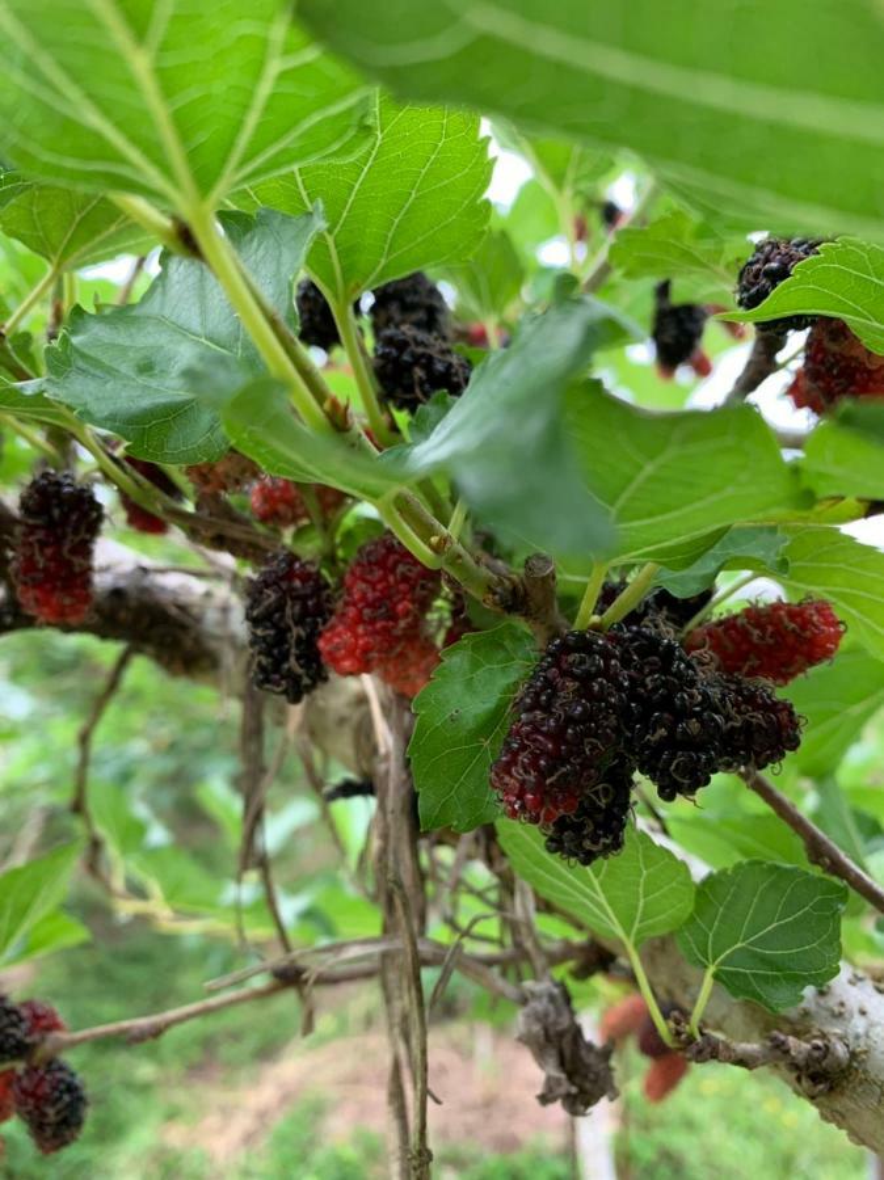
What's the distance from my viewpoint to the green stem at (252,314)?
16.5 centimetres.
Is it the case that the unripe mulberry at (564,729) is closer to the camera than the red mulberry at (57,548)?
Yes.
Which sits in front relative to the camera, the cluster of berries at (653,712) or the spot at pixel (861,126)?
The spot at pixel (861,126).
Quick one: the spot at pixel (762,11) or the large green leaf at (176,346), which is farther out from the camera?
The large green leaf at (176,346).
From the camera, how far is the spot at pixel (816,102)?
13.6 centimetres.
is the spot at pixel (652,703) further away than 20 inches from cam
No.
